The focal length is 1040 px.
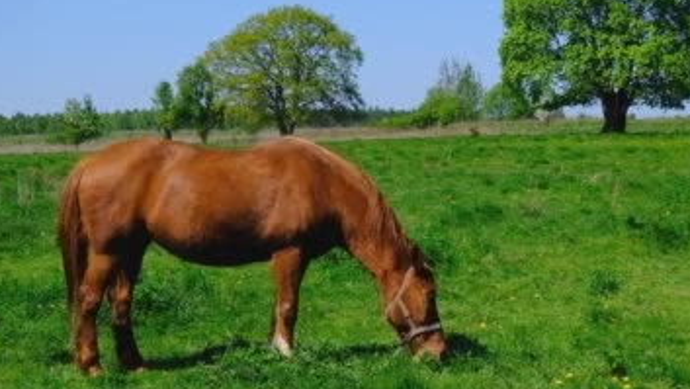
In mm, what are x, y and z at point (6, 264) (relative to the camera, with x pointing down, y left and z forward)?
(1285, 6190, 19696)

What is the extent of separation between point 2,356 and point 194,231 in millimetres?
2926

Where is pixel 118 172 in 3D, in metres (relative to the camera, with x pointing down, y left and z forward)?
(-0.23, 2.42, 11.35)

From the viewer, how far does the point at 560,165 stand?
109ft

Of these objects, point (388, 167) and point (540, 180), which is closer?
point (540, 180)

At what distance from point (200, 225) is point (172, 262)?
807 centimetres

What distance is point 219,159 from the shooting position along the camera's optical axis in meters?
11.4

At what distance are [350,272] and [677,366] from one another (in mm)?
6854

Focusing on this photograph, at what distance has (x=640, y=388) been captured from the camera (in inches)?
401

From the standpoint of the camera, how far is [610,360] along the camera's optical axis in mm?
10823

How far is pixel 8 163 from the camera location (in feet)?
136

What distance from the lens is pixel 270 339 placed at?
11.7 metres

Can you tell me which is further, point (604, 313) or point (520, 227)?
point (520, 227)

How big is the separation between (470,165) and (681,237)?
1607 centimetres

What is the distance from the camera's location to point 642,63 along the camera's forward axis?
173 feet

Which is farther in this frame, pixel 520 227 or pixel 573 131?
pixel 573 131

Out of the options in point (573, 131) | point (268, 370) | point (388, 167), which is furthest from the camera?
point (573, 131)

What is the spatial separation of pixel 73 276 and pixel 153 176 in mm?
1401

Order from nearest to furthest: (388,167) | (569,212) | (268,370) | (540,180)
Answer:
(268,370)
(569,212)
(540,180)
(388,167)

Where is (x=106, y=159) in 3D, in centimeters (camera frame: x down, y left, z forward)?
(-38, 256, 1144)

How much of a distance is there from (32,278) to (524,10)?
4428 cm

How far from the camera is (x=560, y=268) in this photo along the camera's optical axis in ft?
56.2

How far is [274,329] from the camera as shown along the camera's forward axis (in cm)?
1123
